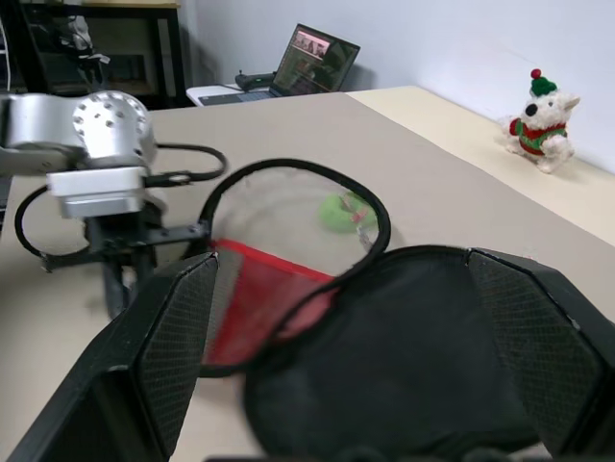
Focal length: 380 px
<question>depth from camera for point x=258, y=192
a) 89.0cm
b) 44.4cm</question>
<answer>b</answer>
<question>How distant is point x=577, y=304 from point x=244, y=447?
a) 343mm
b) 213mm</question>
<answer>b</answer>
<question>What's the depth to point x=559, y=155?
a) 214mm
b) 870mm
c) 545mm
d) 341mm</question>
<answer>c</answer>
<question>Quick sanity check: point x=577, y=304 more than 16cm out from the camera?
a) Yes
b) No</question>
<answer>b</answer>
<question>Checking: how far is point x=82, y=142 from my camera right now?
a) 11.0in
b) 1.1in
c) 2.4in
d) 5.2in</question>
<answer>a</answer>
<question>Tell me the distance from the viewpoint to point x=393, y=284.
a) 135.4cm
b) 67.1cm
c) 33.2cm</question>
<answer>c</answer>
